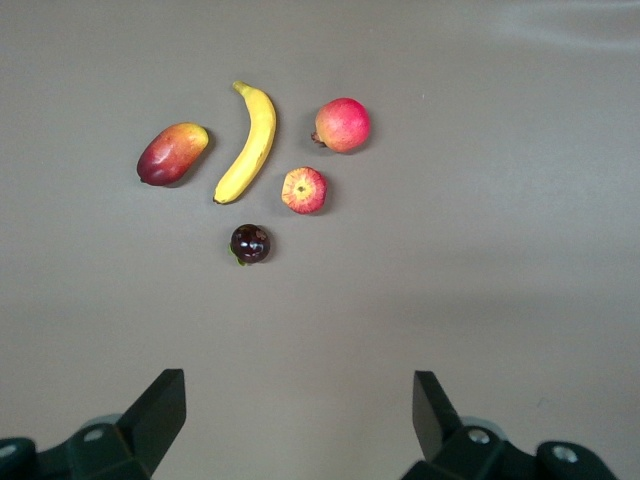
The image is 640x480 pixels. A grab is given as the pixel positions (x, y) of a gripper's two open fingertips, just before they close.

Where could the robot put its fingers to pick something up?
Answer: [[311, 126], [373, 125]]

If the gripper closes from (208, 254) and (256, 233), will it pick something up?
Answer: No

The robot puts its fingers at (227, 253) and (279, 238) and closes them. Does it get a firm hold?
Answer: Yes

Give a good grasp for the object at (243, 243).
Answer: [[244, 218], [260, 267]]

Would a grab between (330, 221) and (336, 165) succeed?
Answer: No

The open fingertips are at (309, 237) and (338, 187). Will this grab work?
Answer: No

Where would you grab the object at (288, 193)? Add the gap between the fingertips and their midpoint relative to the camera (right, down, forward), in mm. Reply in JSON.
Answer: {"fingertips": [[290, 216], [321, 166]], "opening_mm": 87, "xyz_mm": [-26, -79, 585]}

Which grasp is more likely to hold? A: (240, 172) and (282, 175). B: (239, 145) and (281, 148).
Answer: B

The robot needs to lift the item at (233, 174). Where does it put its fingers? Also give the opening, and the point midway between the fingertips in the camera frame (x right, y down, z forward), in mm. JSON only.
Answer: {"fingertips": [[241, 145], [278, 151]], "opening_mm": 59, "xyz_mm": [-99, -151, 608]}

